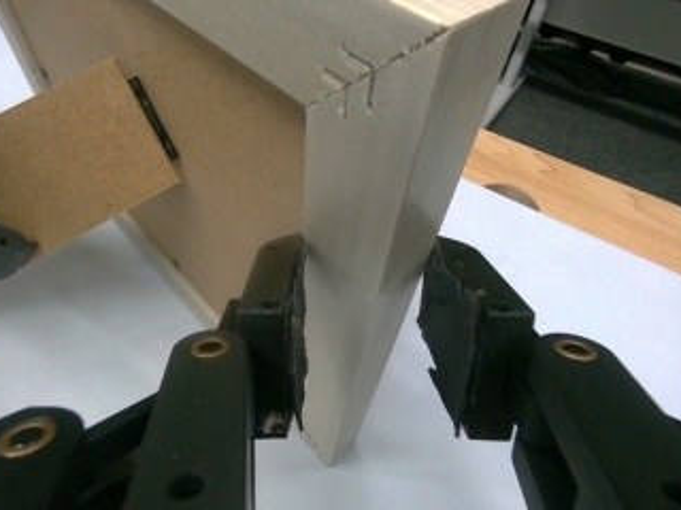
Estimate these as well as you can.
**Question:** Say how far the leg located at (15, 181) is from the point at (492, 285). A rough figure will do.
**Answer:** Approx. 18 centimetres

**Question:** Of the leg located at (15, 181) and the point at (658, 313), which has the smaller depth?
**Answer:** The leg located at (15, 181)

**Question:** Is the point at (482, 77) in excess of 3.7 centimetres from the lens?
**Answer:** Yes

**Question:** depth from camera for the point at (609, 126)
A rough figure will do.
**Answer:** Approx. 155 centimetres

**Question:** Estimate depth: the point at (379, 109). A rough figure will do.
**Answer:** Approx. 7 centimetres

